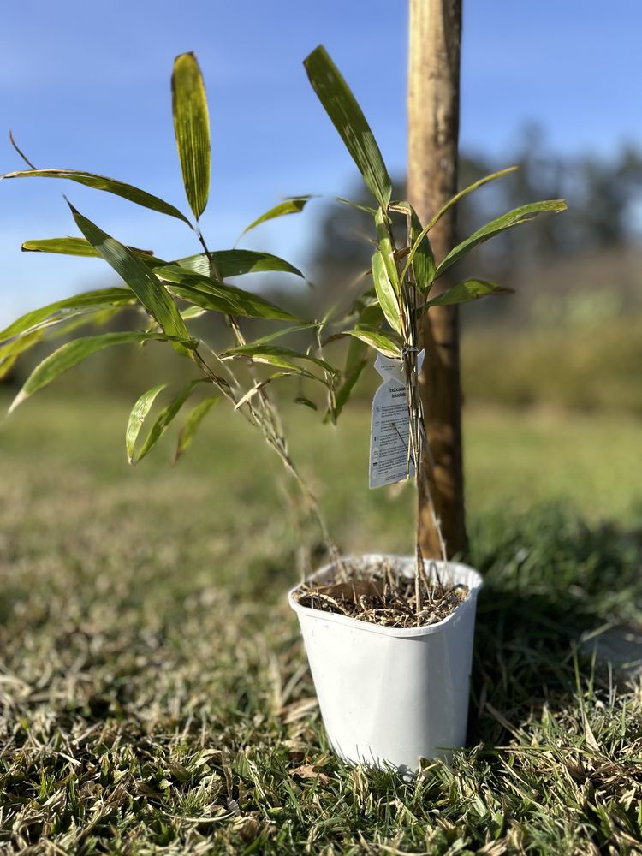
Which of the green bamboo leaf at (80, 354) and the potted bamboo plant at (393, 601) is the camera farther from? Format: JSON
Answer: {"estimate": "potted bamboo plant"}
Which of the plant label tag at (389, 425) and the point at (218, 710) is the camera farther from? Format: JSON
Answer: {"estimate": "point at (218, 710)"}
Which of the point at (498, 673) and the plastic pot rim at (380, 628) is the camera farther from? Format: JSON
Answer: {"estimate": "point at (498, 673)"}
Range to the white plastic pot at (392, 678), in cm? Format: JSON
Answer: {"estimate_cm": 83.7}
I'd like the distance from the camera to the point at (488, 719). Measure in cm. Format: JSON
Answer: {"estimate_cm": 94.3}
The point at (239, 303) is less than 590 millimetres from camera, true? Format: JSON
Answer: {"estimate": false}
